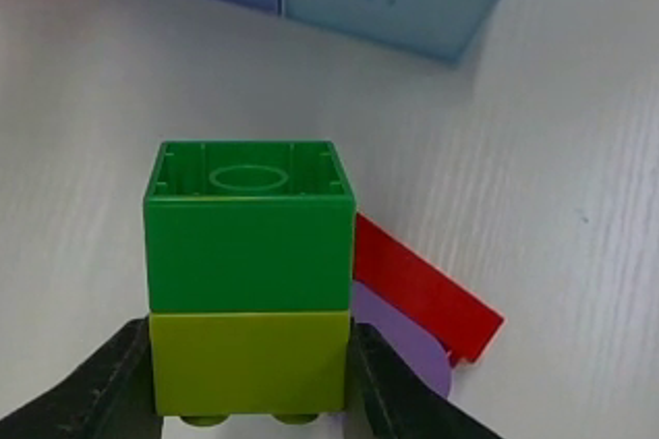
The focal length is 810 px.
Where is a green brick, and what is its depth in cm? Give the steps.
Position in the image: (247, 220)
Endpoints: (146, 227), (353, 227)
Size in pixels = 353 − 146 = 207 px
True size ≈ 3.1 cm
Depth = focal length × true size ÷ size in pixels = 810 × 3.1 ÷ 207 = 12.1 cm
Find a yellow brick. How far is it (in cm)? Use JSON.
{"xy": [220, 365], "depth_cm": 12.9}
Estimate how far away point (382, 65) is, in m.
0.318
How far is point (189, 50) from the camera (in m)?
0.318
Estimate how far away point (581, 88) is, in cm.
31.7
